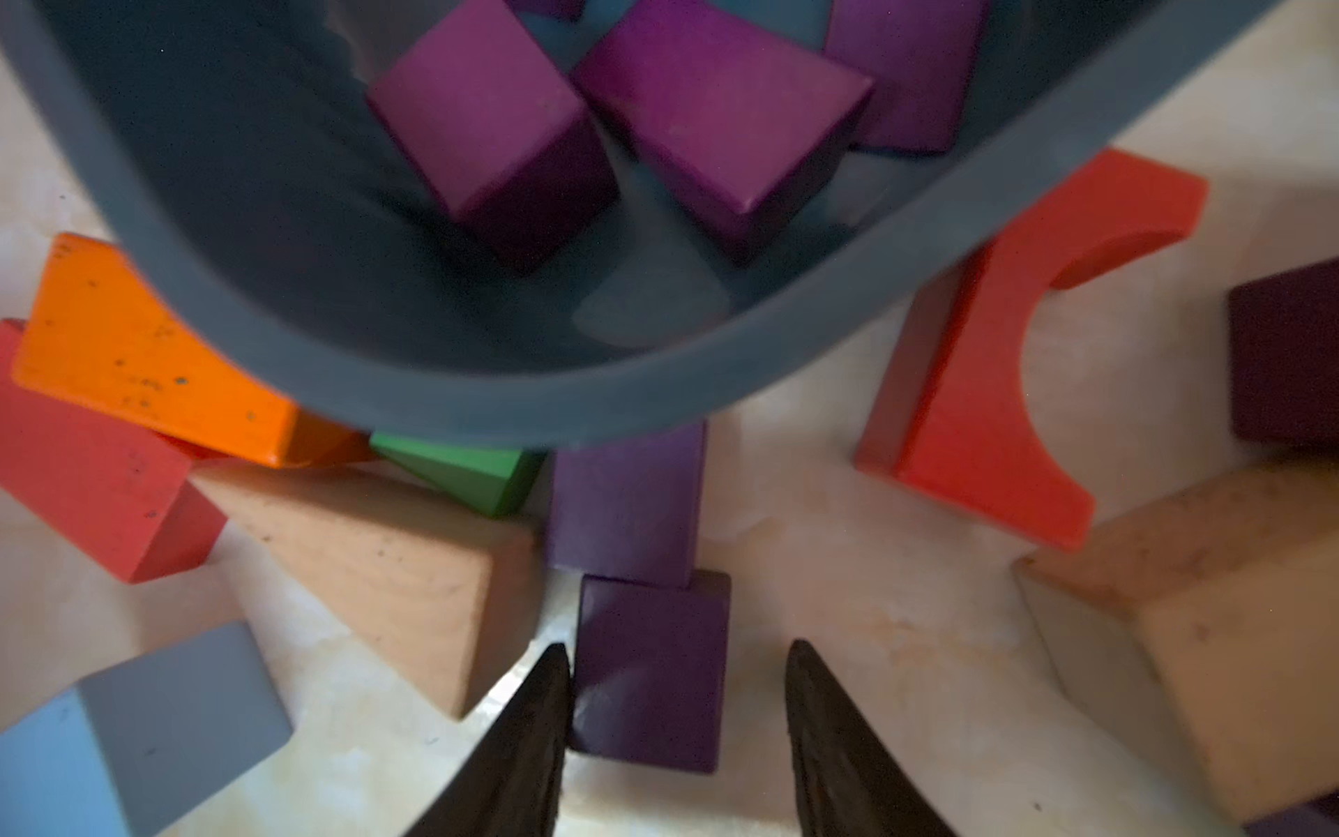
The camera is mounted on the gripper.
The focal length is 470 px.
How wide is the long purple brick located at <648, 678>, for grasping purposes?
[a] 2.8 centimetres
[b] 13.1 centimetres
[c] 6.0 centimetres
a
